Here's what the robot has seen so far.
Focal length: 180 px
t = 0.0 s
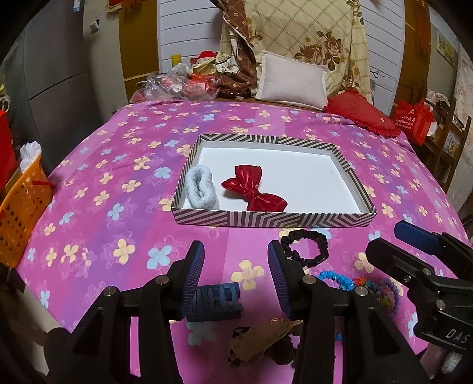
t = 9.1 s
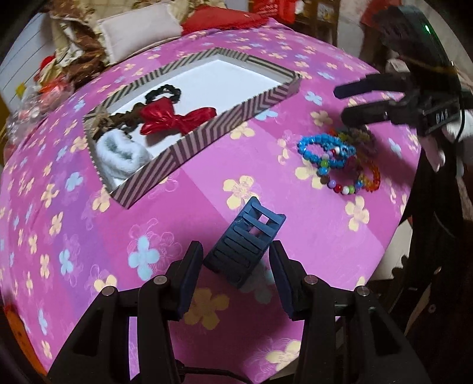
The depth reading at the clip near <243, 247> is 119 millimeters.
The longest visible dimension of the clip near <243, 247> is 55 millimeters.
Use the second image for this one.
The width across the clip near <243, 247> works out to 30 millimeters.
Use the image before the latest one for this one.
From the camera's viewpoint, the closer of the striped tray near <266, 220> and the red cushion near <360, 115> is the striped tray.
